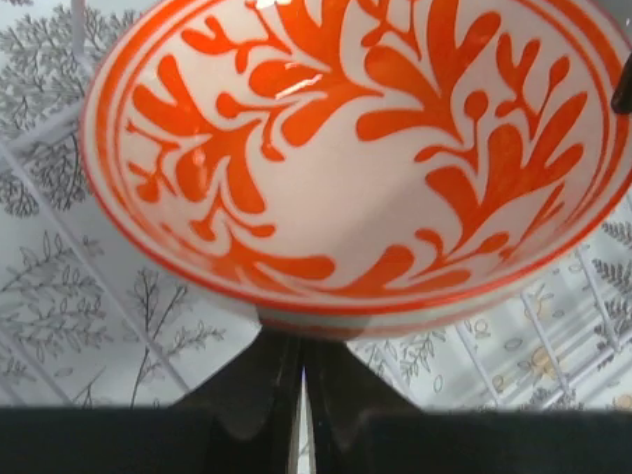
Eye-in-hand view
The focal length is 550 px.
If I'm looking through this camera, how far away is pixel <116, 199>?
4.0 in
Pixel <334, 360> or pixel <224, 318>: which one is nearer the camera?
Pixel <334, 360>
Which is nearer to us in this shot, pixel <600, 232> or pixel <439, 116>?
Pixel <439, 116>
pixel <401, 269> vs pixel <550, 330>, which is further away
Pixel <550, 330>
